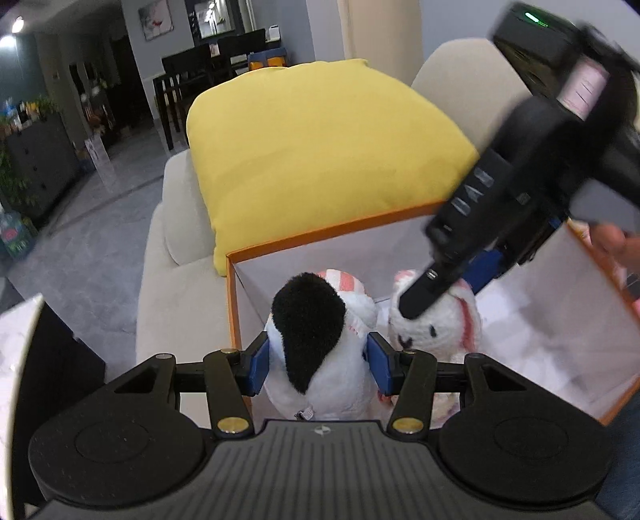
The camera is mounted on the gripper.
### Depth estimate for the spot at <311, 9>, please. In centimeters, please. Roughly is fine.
approx. 110 centimeters

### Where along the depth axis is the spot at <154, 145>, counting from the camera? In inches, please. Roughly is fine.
approx. 88 inches

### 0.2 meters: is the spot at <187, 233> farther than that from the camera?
yes

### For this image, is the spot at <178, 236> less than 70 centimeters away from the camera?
yes

